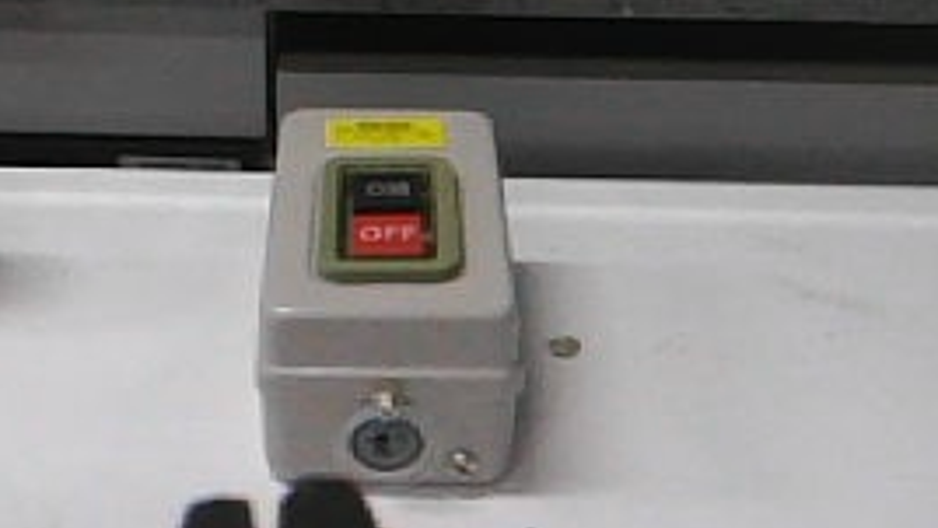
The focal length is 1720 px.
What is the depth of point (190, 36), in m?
0.53
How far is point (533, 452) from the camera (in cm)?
41.4
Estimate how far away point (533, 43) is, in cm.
52.4
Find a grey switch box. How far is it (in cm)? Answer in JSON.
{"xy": [390, 368], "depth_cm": 38.2}
